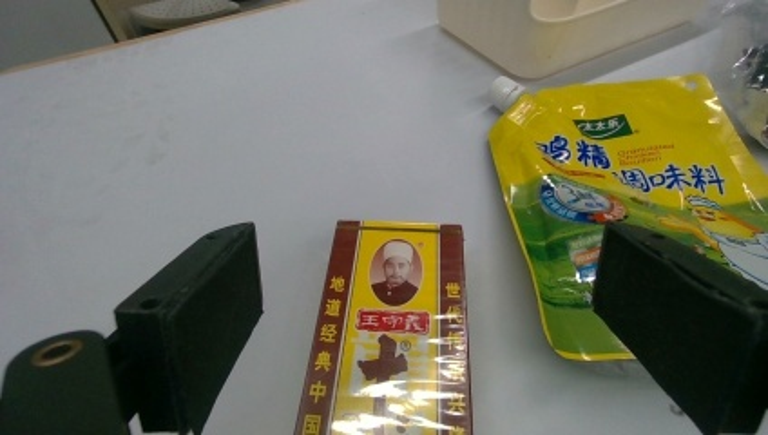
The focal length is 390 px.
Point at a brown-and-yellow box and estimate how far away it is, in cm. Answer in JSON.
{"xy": [388, 370], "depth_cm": 13.9}
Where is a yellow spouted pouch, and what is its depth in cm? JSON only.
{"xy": [614, 151], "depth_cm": 23.6}
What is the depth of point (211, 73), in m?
0.32
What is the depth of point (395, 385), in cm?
13.6
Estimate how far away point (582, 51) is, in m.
0.29
